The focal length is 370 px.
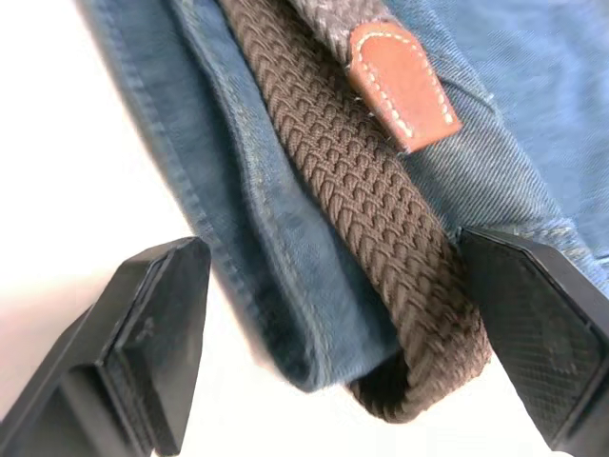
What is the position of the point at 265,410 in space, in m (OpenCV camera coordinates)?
(-0.010, 0.045, 0.092)

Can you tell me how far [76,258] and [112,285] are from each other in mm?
34

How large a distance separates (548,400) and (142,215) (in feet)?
0.323

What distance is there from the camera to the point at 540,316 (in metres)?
0.066

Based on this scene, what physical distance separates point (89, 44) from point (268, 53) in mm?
53

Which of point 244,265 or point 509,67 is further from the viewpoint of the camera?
point 509,67

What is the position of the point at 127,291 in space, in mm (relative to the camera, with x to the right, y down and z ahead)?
(-30, 11, 64)

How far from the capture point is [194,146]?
10.4 centimetres

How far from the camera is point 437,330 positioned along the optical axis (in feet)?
0.285

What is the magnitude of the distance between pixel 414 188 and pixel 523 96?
9.0 centimetres

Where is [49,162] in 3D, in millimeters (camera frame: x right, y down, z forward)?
(-66, -17, 96)

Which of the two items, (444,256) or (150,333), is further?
(444,256)

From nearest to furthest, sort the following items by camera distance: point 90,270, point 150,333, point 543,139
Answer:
point 150,333 → point 90,270 → point 543,139

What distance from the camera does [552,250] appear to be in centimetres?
7.0

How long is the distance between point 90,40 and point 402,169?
9.8cm

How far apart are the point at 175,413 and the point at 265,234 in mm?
45

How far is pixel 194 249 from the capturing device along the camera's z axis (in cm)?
8.2

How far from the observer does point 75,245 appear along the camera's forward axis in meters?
0.093

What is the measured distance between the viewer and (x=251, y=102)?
0.105 meters

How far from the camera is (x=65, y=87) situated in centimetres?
10.3

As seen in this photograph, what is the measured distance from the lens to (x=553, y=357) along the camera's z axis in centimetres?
6.4

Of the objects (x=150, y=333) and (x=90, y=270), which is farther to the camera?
(x=90, y=270)

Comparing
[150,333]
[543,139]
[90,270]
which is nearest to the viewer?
[150,333]
